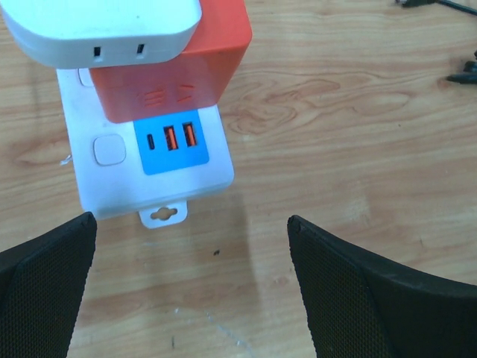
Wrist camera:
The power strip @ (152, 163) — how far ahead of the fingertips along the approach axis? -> 2.8 centimeters.
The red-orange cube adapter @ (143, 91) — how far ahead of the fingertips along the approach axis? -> 3.0 centimeters.
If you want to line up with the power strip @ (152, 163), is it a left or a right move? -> Left.
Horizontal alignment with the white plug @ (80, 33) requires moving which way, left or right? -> Left.
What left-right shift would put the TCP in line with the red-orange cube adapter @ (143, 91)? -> 2.0 centimeters to the left.
